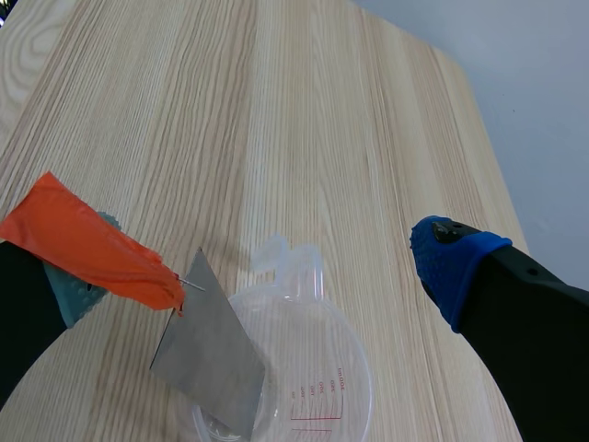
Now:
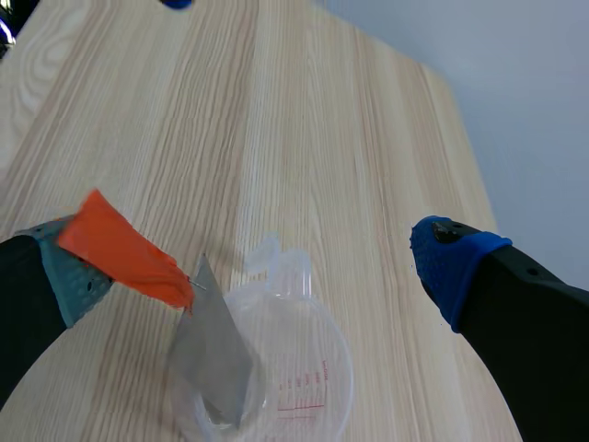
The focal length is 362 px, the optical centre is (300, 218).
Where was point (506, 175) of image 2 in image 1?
[522, 160]
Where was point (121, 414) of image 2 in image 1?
[121, 428]
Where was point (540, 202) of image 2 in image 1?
[559, 187]
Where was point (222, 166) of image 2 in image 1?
[224, 157]
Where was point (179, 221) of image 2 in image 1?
[180, 217]
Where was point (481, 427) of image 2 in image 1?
[506, 428]
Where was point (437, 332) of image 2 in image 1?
hidden
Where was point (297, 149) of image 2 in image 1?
[304, 138]
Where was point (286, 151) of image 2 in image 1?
[292, 140]
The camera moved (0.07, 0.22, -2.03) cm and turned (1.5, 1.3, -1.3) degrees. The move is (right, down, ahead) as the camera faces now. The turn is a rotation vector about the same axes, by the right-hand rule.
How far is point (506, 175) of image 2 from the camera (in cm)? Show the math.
Match in image 1: (522, 160)
Lens distortion: small
Corrected for the turn = (522, 160) rotated by (-1.5, -1.3, 1.3) degrees = (511, 175)
Parallax in x = 511 − 506 = 5 px, too small to triangulate
Depth by eye ≈ 73.3 cm
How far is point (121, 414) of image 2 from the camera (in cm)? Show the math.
Match in image 1: (121, 428)
Lens distortion: small
Corrected for the turn = (121, 428) rotated by (-1.5, -1.3, 1.3) degrees = (103, 439)
Parallax in y = 439 − 414 = 25 px
Pixels from centre = 439 − 218 = 221 px
Depth = (focal length × move down − pixels from centre × move ahead) / parallax = (362 × 0.22 − 221 × (-2.03)) / 25 = (79.64 − (-448.63)) / 25 = 528.27 / 25 = 21.1 cm
